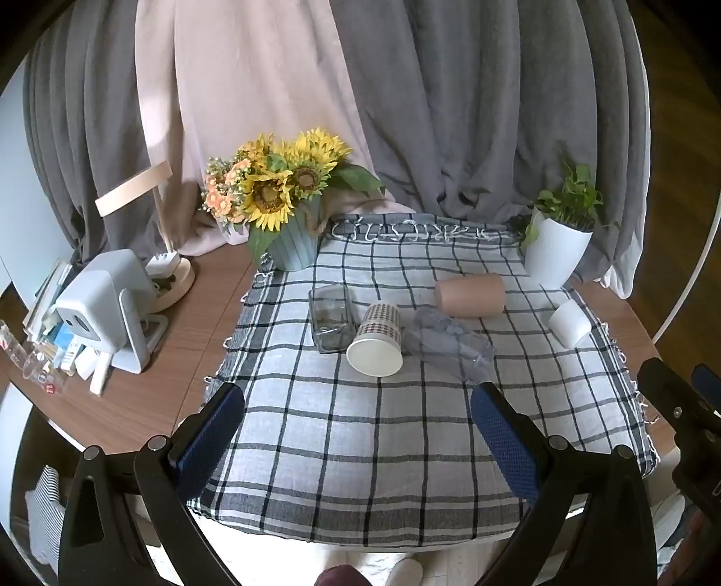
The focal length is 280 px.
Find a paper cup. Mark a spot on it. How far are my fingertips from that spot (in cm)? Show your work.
Where the fingertips would meet: at (356, 378), depth ≈ 13.1 cm
Paper cup: at (374, 353), depth ≈ 34.8 cm
Ahead = object depth − fingertip depth = 34.8 − 13.1 = 21.7 cm
Right of the fingertips ≈ 2.2 cm
Down from the fingertips ≈ 2.4 cm
Total distance = √(ahead² + right² + down²) = √(21.7² + 2.2² + 2.4²) = 21.9 cm
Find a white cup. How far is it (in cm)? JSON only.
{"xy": [569, 324], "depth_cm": 35.9}
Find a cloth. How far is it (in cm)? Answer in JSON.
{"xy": [336, 454], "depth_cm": 29.6}
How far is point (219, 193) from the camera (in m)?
0.36
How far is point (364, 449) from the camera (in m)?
0.30
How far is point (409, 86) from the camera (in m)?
0.39
